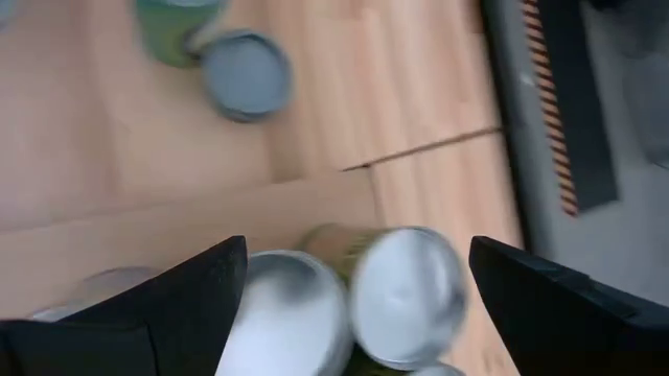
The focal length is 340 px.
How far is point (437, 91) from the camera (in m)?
0.366
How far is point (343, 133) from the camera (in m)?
0.317
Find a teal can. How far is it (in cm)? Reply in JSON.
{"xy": [170, 19], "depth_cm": 20.0}
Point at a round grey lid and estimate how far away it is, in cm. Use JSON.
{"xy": [245, 62], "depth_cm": 25.7}
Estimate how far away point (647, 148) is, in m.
2.079
